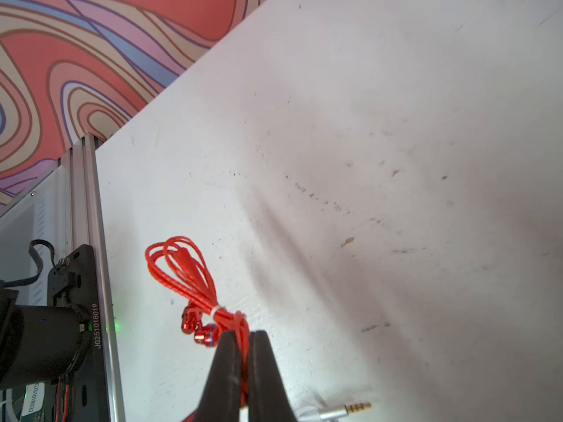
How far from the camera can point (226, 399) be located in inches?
2.36

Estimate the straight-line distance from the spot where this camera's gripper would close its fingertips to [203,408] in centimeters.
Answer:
3.7

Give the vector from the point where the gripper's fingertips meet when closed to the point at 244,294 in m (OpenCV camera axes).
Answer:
(-0.019, 0.015, 0.101)

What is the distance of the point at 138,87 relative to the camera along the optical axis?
0.368 meters

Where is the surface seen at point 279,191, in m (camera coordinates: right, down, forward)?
(-0.004, -0.017, 0.220)

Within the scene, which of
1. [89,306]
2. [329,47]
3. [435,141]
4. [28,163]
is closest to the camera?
[435,141]

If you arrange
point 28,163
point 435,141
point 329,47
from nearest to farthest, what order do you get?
point 435,141, point 329,47, point 28,163

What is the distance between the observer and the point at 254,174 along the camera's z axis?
9.27 inches

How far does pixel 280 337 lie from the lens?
6.96 inches

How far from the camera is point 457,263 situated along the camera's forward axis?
166mm

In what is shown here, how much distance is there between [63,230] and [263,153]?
302mm

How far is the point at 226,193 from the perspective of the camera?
0.778ft

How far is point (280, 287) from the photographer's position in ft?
0.622

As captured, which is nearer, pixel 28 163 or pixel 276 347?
pixel 276 347

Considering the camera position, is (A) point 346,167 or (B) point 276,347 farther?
(A) point 346,167

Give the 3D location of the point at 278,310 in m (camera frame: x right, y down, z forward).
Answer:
(-0.004, 0.072, 0.184)

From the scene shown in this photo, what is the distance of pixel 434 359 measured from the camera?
0.499 feet

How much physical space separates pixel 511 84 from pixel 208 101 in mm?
284

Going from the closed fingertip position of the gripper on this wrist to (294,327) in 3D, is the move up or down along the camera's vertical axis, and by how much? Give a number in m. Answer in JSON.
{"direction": "down", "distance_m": 0.030}

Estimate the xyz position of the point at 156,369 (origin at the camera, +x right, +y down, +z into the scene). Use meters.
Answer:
(-0.110, 0.129, 0.193)

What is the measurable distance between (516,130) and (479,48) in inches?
2.99

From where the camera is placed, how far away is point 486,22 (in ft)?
0.720

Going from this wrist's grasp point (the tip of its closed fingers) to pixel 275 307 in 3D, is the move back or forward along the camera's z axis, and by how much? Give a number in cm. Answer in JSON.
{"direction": "forward", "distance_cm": 9.1}

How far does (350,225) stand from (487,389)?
108 millimetres

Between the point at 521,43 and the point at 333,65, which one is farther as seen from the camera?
the point at 333,65

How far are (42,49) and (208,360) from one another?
425 millimetres

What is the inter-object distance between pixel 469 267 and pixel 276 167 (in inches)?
6.11
